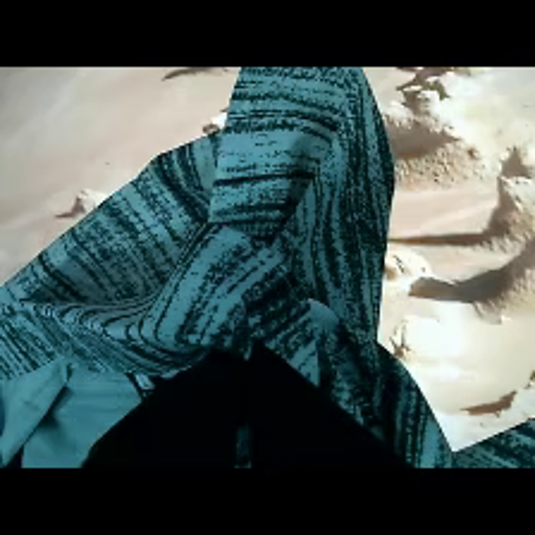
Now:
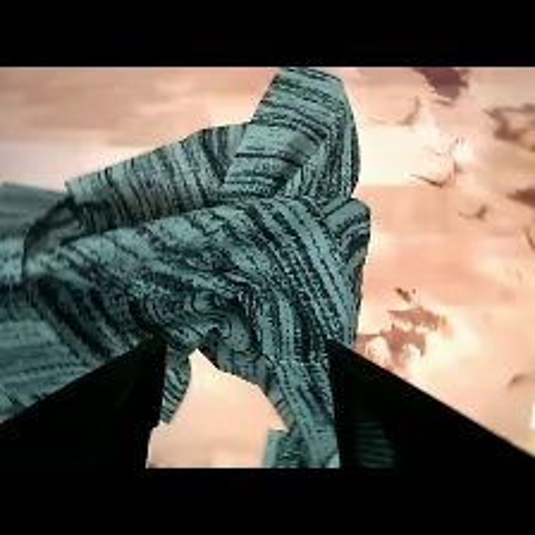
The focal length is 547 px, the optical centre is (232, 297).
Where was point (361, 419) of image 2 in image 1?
on the gripper
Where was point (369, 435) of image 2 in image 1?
on the gripper
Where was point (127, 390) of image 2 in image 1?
on the gripper
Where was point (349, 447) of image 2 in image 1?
on the gripper
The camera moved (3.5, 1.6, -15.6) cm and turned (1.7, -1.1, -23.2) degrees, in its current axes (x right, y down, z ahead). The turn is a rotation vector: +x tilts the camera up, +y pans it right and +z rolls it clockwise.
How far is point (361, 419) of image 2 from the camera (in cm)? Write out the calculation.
Match in image 1: it moves with the camera, so can't triangulate
Estimated depth ~ 12.8 cm
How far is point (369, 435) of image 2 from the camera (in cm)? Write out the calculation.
Match in image 1: it moves with the camera, so can't triangulate
Estimated depth ~ 12.5 cm
